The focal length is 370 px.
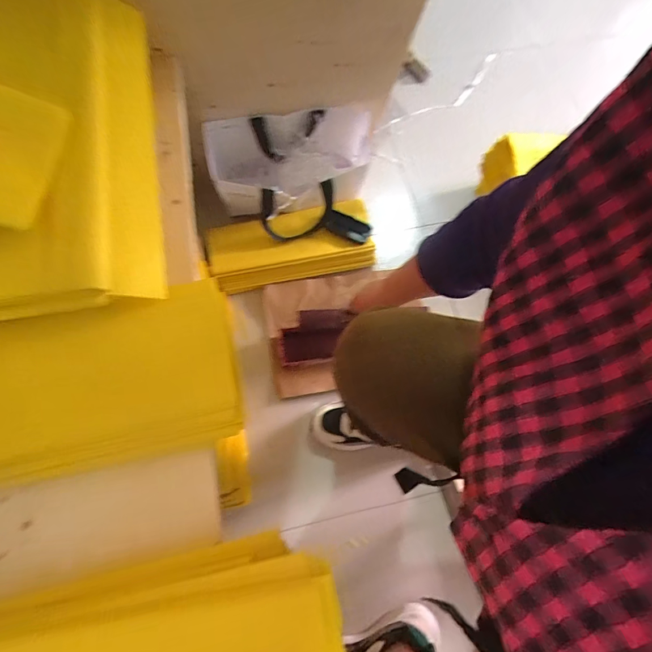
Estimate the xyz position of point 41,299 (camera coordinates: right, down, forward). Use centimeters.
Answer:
(-23.1, -2.1, 29.9)

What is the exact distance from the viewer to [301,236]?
0.825 meters

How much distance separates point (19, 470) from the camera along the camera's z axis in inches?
11.98

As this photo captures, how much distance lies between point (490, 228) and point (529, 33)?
1442mm

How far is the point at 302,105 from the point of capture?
2.398ft

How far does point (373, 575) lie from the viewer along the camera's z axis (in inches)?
25.98

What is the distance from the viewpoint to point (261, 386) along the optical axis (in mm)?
785

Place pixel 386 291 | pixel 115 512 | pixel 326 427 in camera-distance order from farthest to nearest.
pixel 326 427
pixel 386 291
pixel 115 512

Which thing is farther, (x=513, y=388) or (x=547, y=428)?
(x=513, y=388)

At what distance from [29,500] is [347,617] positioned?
0.544 metres

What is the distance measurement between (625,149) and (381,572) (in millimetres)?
721

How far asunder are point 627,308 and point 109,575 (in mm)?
392

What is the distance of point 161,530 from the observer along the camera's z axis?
0.335 metres

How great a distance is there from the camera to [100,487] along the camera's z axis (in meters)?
0.346

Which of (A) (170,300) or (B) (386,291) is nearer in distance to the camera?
(A) (170,300)

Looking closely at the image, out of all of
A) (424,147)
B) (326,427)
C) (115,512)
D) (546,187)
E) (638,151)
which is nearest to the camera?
(638,151)

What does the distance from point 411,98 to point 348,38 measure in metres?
0.699

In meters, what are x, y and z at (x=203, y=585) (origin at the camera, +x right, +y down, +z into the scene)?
(-0.088, 0.186, 0.264)

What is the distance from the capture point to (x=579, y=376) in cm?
18.5

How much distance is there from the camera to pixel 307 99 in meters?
0.715

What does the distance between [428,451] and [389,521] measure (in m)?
0.387

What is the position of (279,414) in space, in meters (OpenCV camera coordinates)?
(-0.096, 0.182, 0.756)

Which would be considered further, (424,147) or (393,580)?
(424,147)
